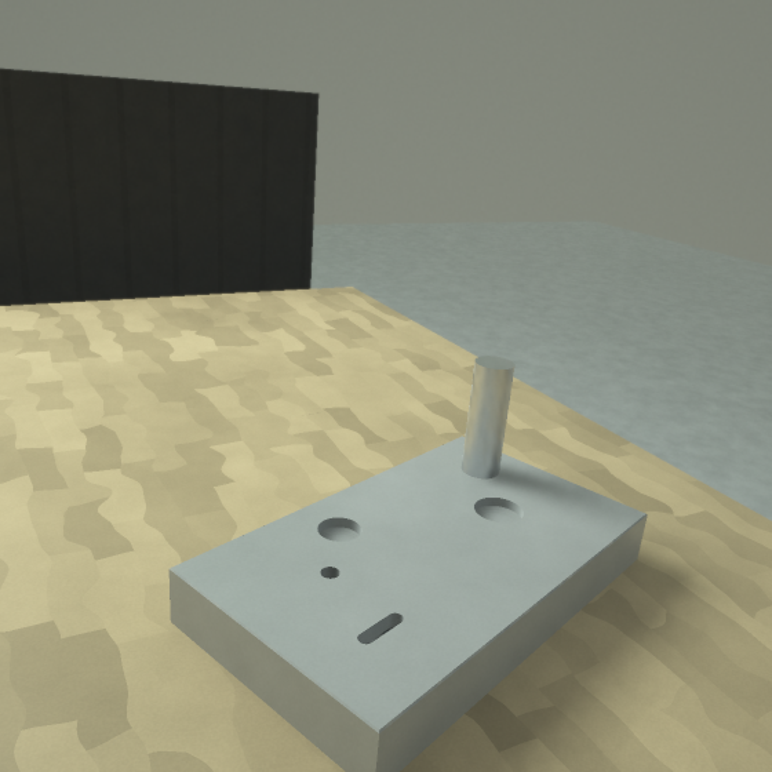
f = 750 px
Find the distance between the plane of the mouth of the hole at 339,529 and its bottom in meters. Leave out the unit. 0.004
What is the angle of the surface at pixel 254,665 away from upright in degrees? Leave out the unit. 0
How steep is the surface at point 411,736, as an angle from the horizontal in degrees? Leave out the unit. 90
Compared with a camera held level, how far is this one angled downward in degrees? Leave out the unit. 21
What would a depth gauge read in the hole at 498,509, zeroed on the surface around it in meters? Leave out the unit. 0.004
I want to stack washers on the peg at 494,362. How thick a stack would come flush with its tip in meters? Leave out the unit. 0.047
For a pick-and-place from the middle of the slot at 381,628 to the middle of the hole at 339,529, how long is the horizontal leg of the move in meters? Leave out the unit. 0.052
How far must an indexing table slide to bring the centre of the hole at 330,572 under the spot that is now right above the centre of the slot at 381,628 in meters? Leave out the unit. 0.029
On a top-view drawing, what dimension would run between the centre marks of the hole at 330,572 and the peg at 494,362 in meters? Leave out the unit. 0.095
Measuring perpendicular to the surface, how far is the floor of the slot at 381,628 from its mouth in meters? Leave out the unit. 0.005
